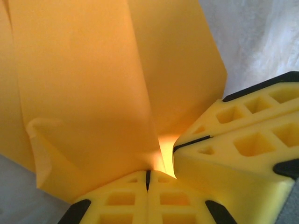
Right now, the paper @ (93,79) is 0.058 metres from the gripper tips.
